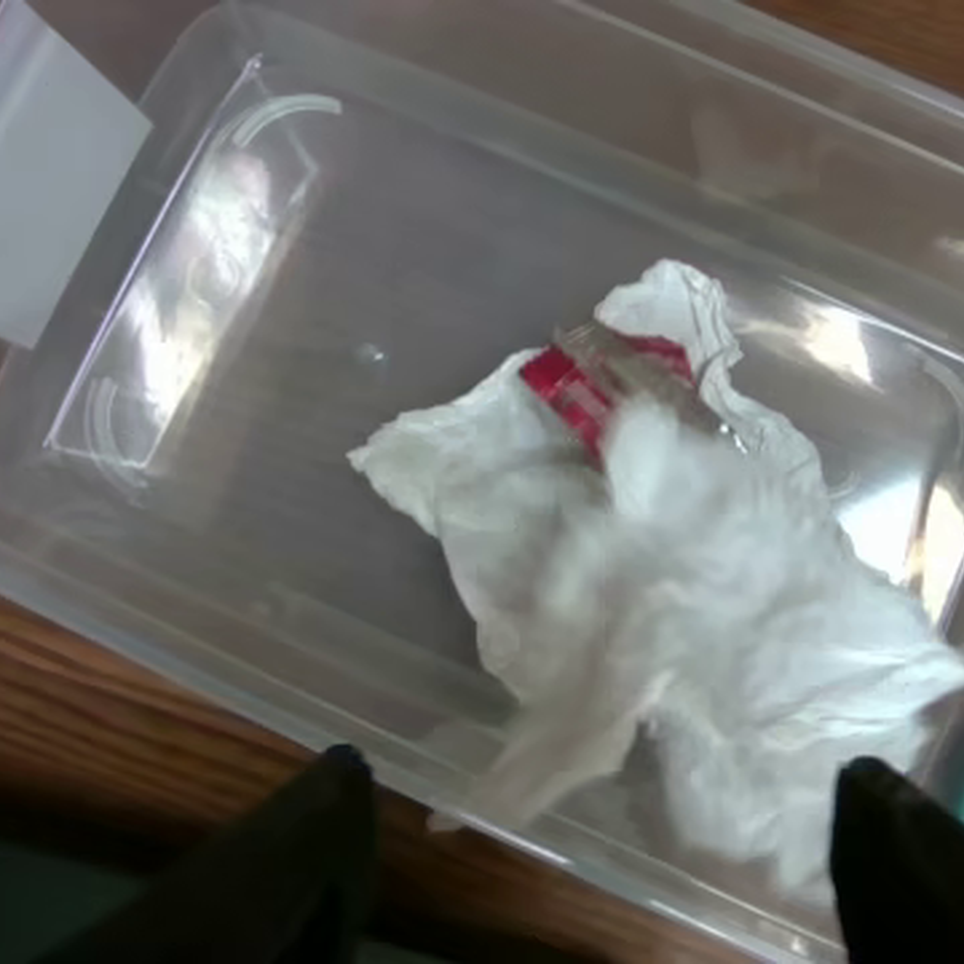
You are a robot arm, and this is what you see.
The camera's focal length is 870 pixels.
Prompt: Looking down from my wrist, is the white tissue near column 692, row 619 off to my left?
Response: No

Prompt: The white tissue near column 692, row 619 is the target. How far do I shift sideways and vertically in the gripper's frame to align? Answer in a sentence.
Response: To center the white tissue near column 692, row 619 on the tool axis, the gripper moves 0.025 m to the right and 0.074 m down.

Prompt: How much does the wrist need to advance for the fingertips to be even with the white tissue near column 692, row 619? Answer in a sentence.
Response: Projected onto the approach axis, the distance from the fingertips to the white tissue near column 692, row 619 comes to 0.138 m.

